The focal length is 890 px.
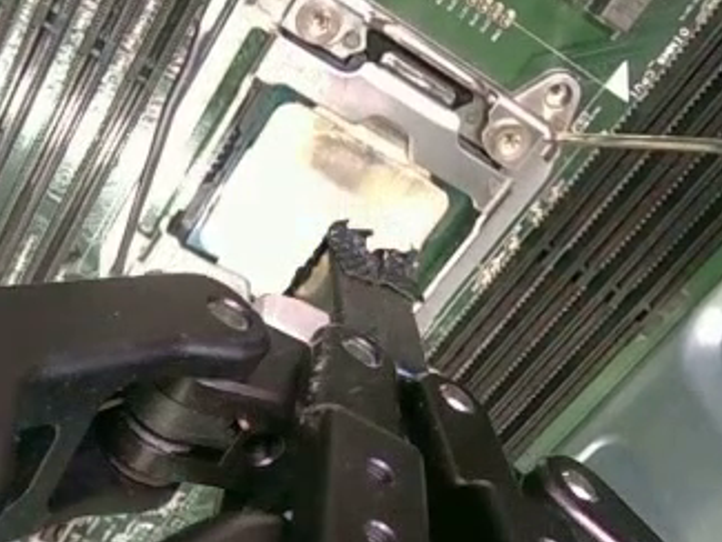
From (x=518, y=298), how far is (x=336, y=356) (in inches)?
3.85

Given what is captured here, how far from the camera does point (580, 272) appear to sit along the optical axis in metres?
0.208

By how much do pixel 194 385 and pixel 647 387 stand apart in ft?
0.483

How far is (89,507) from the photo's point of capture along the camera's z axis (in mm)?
98

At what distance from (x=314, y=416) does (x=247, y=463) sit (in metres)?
0.016

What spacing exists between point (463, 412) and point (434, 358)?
90 mm

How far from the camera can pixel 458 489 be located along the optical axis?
104 millimetres

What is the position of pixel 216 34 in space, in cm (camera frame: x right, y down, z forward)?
(-2.9, -4.6, 17.7)

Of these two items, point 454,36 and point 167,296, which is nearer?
point 167,296

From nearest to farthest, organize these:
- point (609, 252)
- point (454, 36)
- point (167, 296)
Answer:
point (167, 296)
point (454, 36)
point (609, 252)

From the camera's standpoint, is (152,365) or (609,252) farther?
(609,252)

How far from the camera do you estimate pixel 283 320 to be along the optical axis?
131mm

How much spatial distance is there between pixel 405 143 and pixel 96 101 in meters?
0.064

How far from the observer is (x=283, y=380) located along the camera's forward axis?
0.117 meters

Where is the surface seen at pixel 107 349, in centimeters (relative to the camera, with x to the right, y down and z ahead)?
(-2.7, 0.8, 9.2)

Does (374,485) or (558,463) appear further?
(558,463)

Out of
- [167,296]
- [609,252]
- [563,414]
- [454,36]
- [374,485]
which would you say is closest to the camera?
[374,485]

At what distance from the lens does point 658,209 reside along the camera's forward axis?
0.203 metres

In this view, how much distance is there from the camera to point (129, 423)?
0.104 m

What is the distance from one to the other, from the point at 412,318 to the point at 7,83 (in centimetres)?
9.5

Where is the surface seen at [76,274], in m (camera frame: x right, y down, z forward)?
(-0.065, 0.001, 0.199)

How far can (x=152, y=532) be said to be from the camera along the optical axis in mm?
239

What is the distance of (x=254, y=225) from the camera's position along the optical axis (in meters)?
0.190
